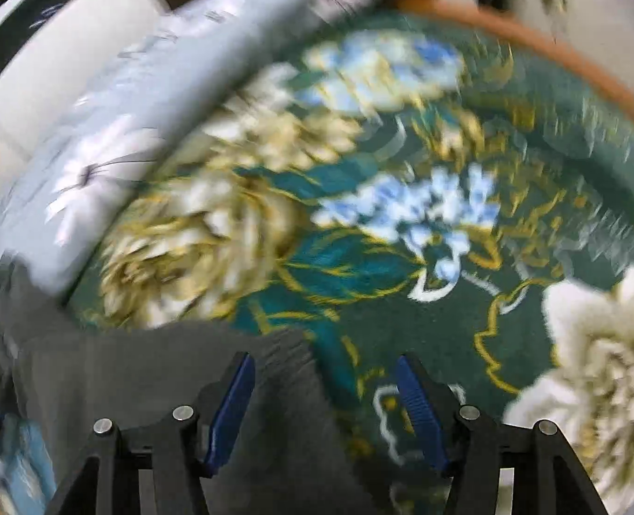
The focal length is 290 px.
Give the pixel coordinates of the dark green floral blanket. x=418, y=220
